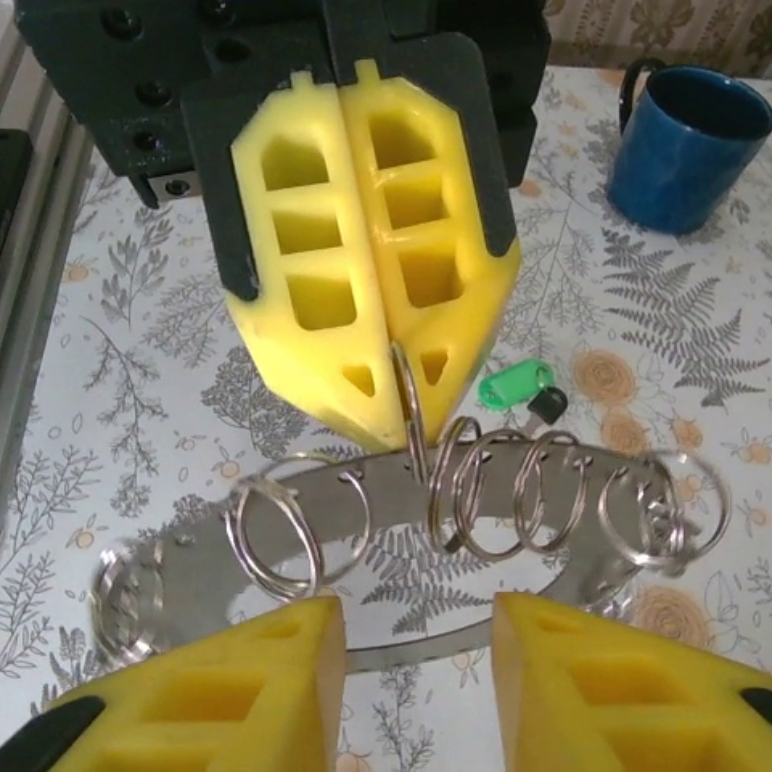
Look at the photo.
Input: Are the fingertips left or right of the blue mug from this viewpoint?
Output: left
Input: To reach the key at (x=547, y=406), which way would the blue mug need to slide across the image, right or left?
Output: left
Input: Can you tell me whether moving the gripper 0.7m forward would leave its fingertips short of the blue mug?
Output: nope
